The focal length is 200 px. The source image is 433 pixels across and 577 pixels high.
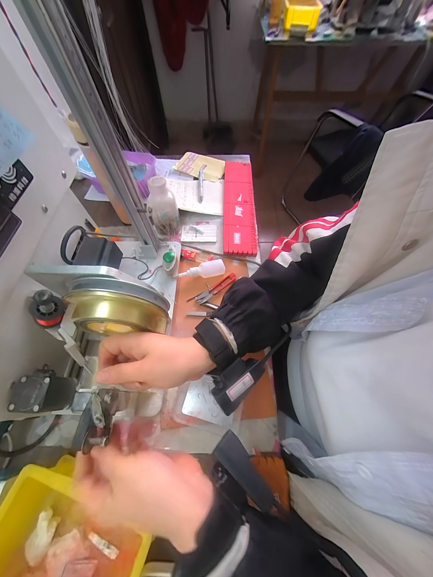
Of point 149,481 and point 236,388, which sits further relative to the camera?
point 236,388

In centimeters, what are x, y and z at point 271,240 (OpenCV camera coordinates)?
(37.6, -32.6, 137.8)

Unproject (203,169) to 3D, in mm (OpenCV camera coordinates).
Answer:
(-41, -371, 625)

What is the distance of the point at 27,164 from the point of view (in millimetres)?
230

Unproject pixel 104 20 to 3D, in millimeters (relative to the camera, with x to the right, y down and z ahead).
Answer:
(-474, -1134, 848)

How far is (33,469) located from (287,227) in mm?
1488

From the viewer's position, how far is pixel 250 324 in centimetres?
25.5

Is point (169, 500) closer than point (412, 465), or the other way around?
point (412, 465)

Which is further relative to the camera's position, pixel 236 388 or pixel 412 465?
pixel 236 388

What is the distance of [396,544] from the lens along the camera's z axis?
14.9 centimetres

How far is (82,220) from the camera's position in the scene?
0.38m

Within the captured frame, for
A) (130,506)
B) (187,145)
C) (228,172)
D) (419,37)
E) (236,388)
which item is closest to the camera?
(130,506)

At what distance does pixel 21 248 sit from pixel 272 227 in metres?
1.35

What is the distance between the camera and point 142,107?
135.7 cm

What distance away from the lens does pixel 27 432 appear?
0.33 meters

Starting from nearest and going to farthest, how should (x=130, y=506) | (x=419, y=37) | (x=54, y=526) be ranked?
1. (x=130, y=506)
2. (x=54, y=526)
3. (x=419, y=37)

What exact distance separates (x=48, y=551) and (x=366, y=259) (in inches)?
19.79

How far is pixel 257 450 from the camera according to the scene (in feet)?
1.02

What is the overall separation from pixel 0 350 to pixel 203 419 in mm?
292

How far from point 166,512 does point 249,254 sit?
421mm

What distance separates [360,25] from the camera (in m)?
0.82

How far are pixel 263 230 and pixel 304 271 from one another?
1.18 m

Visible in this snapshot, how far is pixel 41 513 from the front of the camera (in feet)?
0.88
